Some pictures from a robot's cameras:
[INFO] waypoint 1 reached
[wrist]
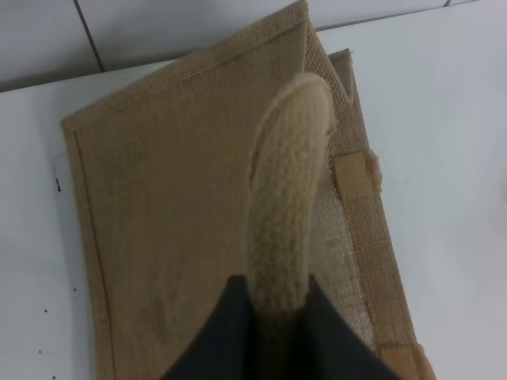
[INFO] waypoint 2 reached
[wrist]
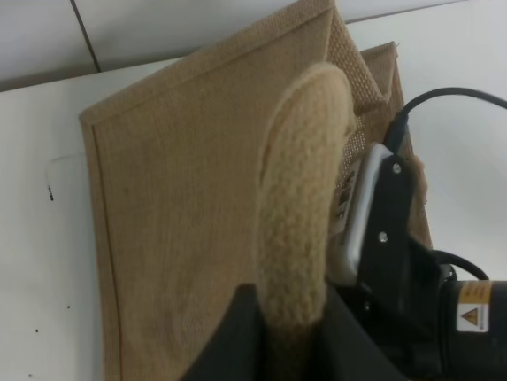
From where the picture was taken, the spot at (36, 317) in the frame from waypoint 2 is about 16.7 inches away.
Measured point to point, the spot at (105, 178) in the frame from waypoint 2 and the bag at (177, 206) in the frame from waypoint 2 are 3.2 inches apart.
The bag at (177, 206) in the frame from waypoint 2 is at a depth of 15.1 inches.
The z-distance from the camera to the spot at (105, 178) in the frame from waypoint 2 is 16.9 inches.
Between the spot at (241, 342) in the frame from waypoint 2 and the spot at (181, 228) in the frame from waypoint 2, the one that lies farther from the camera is the spot at (181, 228) in the frame from waypoint 2.
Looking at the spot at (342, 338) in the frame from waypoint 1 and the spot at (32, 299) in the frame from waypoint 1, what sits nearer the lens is the spot at (342, 338) in the frame from waypoint 1.
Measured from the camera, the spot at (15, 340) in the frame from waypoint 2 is 16.5 inches away.
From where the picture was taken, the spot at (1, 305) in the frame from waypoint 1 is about 14.2 inches away.
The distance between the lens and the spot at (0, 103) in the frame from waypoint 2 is 18.3 inches.
